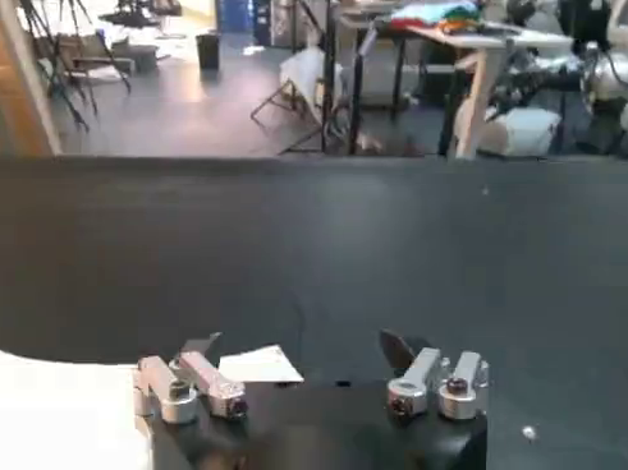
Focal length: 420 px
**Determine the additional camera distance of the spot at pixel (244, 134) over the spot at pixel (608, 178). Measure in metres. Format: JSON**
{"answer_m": 2.667}

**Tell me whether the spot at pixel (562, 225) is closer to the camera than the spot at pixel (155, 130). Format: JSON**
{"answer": true}

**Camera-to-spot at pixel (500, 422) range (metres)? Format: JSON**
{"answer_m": 0.217}

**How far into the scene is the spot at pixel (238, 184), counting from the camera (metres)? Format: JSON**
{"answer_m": 0.445}

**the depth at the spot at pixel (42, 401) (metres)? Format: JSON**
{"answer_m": 0.213}

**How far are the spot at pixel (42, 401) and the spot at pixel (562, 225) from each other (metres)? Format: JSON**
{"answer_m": 0.419}

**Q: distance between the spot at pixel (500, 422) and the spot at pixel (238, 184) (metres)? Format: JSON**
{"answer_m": 0.325}

